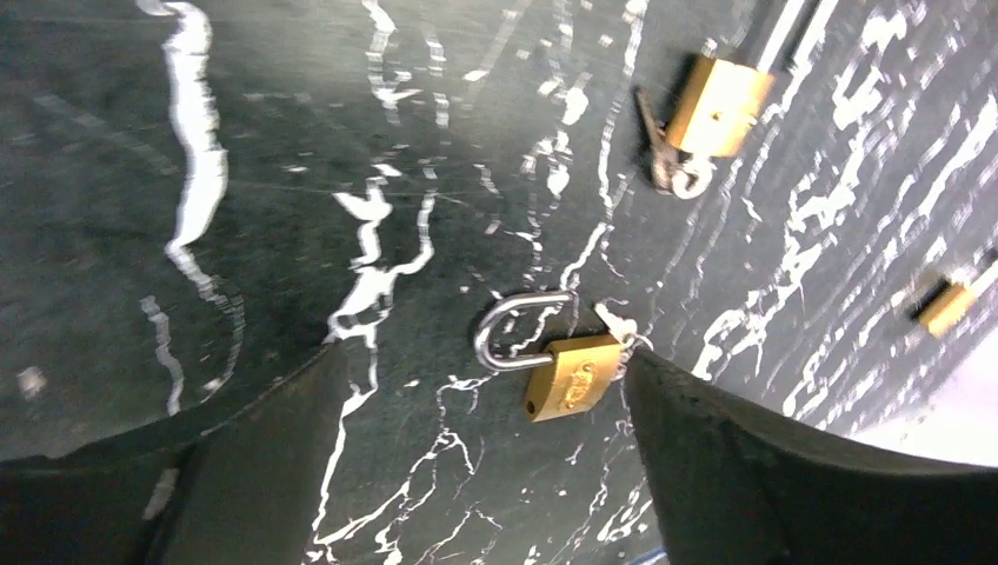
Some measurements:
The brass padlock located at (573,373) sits 19.7 centimetres from the camera.
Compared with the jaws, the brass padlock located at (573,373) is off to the right.
